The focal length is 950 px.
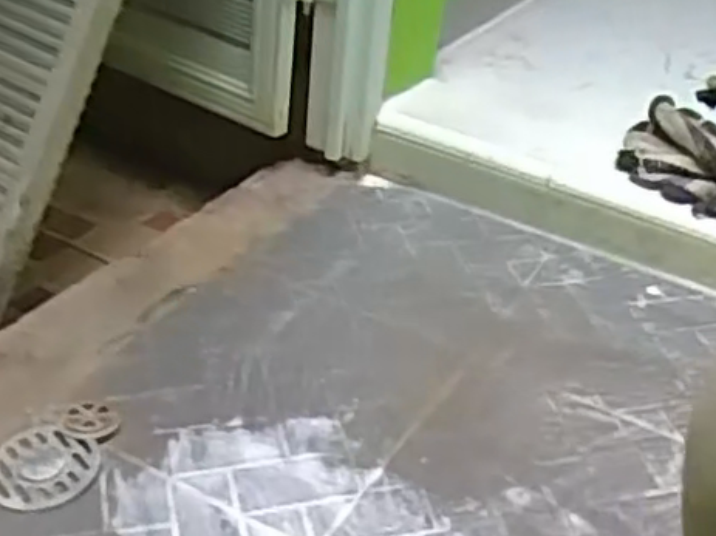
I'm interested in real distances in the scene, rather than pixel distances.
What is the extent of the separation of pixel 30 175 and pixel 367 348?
1.096 ft

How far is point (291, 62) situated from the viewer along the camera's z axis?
99.0cm

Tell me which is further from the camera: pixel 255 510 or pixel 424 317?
pixel 424 317

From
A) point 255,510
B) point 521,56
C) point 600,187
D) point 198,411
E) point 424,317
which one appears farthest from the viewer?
point 521,56

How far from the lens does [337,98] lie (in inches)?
40.06

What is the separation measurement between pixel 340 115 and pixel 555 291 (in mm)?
304

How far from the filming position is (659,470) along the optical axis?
71.3 cm

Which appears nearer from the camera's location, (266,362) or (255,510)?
(255,510)

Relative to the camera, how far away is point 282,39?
972 mm

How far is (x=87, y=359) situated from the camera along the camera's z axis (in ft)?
2.537

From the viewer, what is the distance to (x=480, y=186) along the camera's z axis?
39.61 inches

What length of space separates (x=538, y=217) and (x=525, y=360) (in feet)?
0.706

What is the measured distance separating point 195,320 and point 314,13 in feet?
1.138

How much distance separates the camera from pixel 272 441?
0.714 metres

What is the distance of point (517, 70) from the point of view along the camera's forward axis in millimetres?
1181

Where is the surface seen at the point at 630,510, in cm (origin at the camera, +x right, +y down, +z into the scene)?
(19.4, 17.3, 67.9)

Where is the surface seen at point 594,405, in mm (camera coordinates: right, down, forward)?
(192, 112, 771)

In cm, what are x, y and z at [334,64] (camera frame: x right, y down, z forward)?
(-2.4, -21.4, 100.1)

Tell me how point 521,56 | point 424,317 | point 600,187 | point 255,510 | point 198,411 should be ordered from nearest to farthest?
point 255,510 < point 198,411 < point 424,317 < point 600,187 < point 521,56

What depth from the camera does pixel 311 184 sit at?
1.043 meters

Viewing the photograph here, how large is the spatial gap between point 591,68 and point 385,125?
343 mm

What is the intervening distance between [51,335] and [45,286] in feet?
0.783
